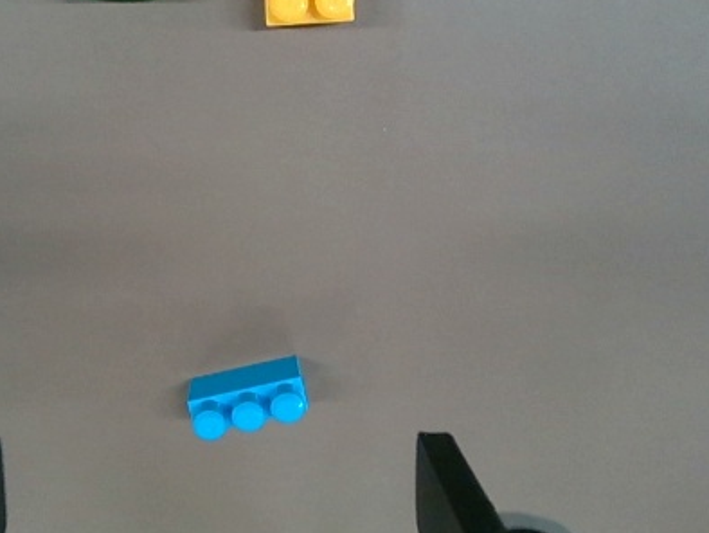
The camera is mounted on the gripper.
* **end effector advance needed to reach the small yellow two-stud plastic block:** 0.334 m
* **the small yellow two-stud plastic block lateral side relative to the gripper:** right
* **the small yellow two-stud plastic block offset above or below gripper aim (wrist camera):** 0.161 m up
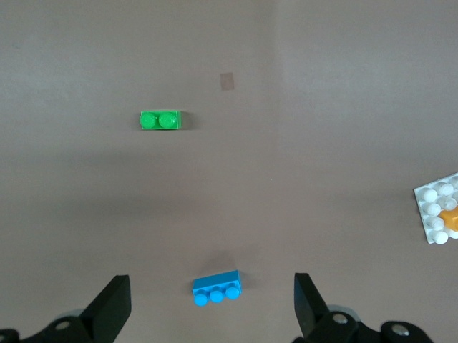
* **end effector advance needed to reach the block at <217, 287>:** 0.368 m
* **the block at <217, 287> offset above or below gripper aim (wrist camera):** 0.195 m down
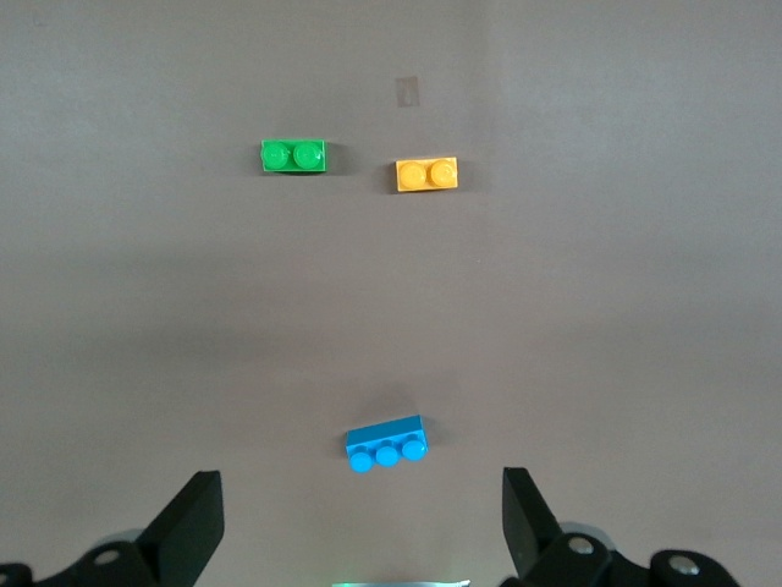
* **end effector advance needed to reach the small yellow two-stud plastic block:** 0.334 m
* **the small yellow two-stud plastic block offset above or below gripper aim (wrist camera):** 0.161 m up
